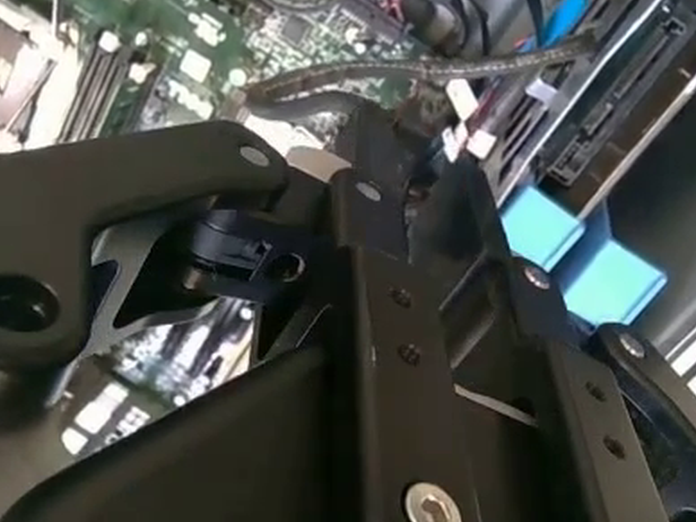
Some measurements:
Depth to point (0, 460), please. Answer in mm.
Answer: 70 mm
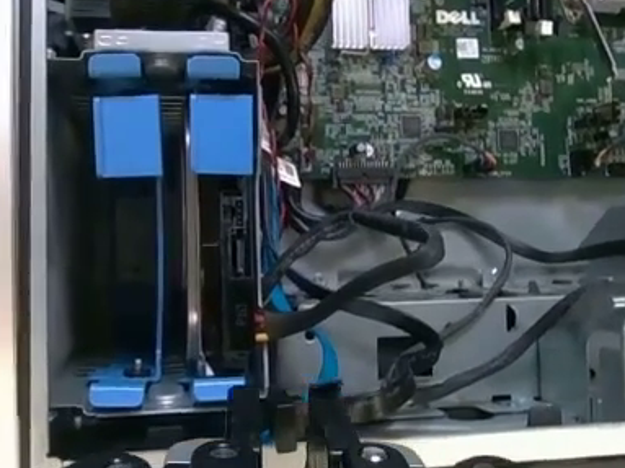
Depth to point (252, 128), please. Answer in mm.
Answer: 211 mm
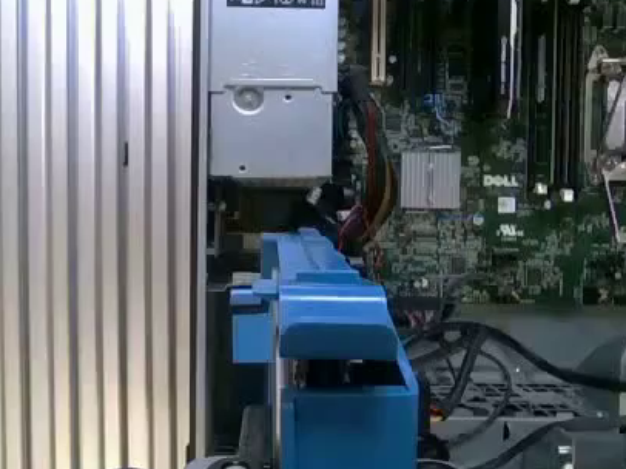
Depth to the blue carrier at (341, 406), please. Answer in mm.
Answer: 106 mm
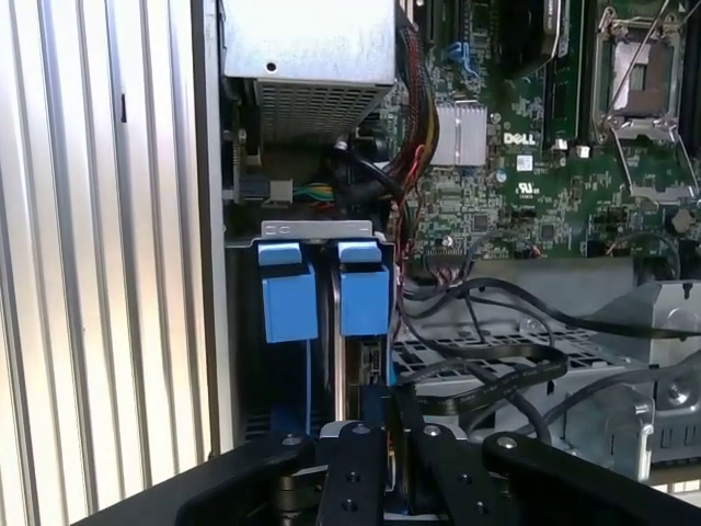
Depth to point (450, 48), please. Answer in mm.
Answer: 303 mm
